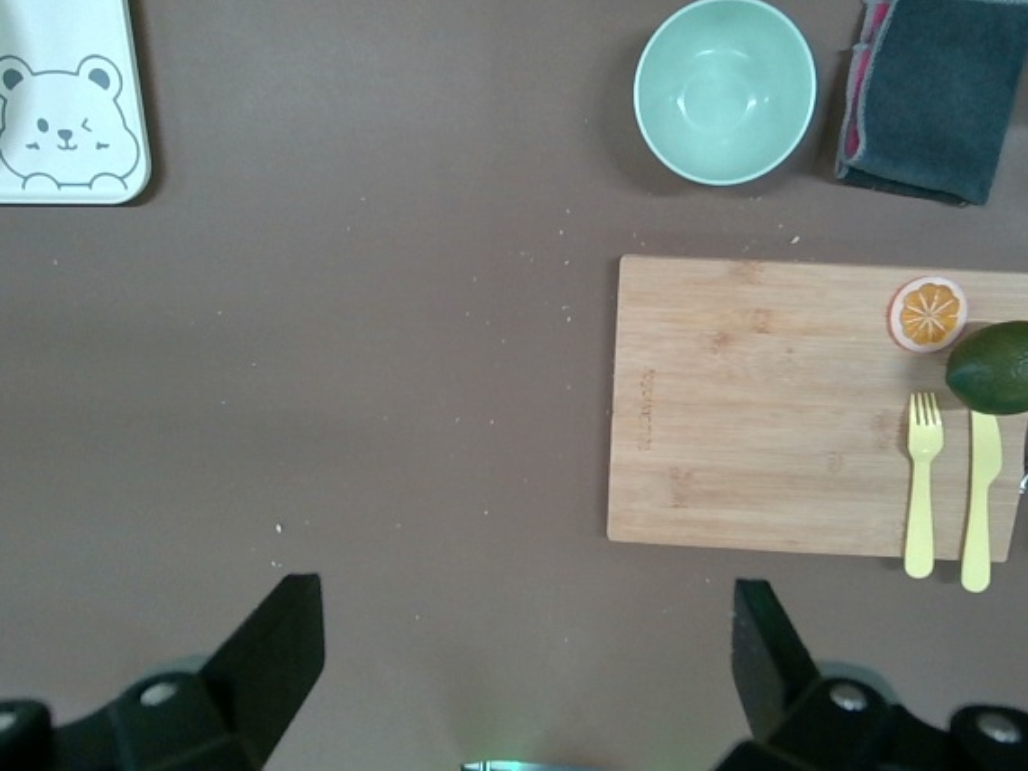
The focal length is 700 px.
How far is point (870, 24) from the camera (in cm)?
48.3
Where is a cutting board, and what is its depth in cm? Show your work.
Location: (811, 402)
Opposite edges: (824, 554), (840, 265)
Size in the image = √((840 - 824)² + (554 - 265)²) = 289 px
Actual size ≈ 23.8 cm
Distance = focal length × actual size / size in the image = 700 × 23.8 / 289 = 57.6 cm
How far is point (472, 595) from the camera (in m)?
0.617
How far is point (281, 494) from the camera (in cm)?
60.7
